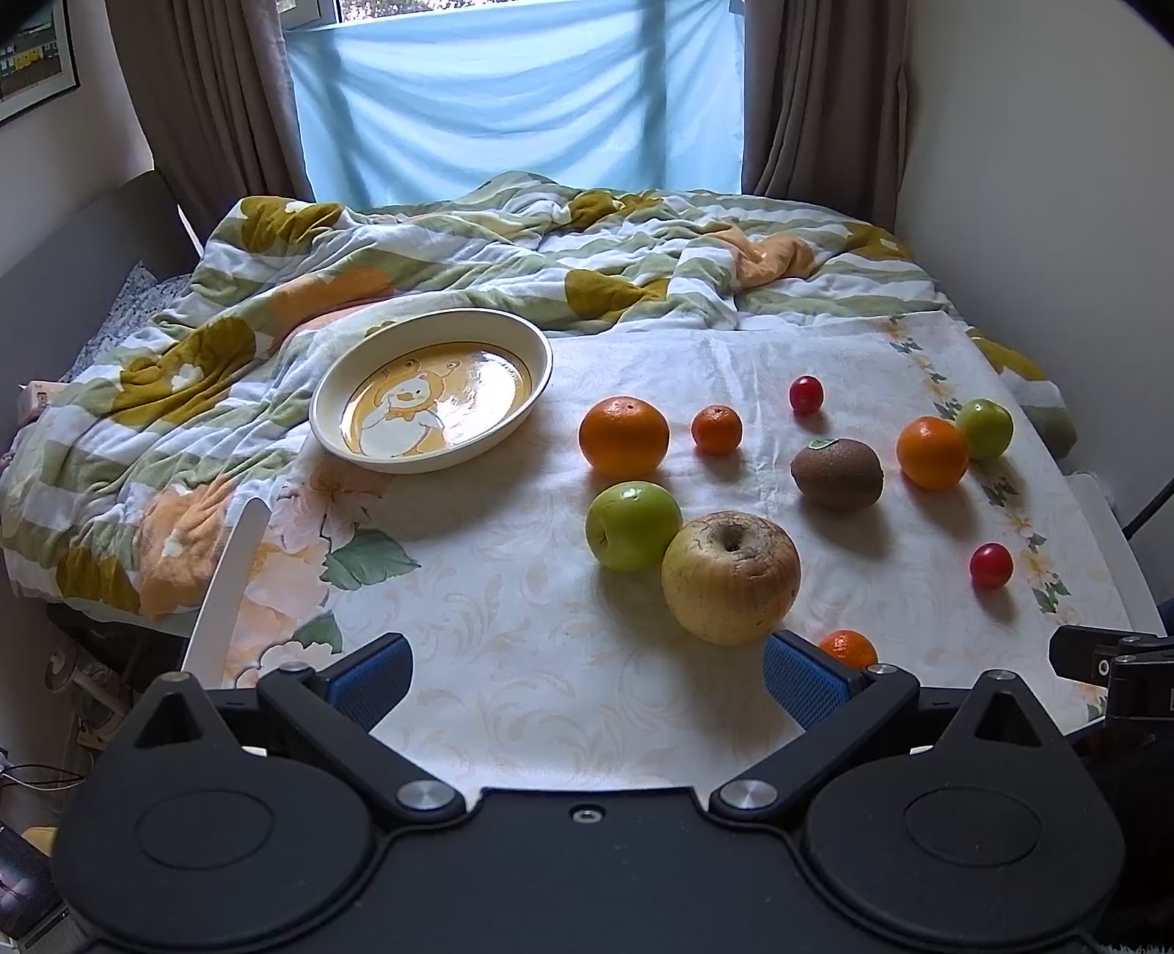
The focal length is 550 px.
**Question:** I'm curious how wide the small mandarin is.
**Answer:** 3.6 cm

**Question:** If I drew a straight line from the kiwi at (837, 473) to the green apple at (632, 525), how long would it be?
**Answer:** 14.0 cm

**Question:** Is the yellow-patterned plate nearer to the camera than the small mandarin, or the other way round?
**Answer:** the small mandarin

**Question:** Tell me how far into the scene the small table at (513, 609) sits, measured from the camera.
**Answer:** 30.6 cm

**Question:** How far do you reckon the rumpled quilt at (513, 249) is from the small mandarin at (715, 428)?
**Answer:** 74.0 cm

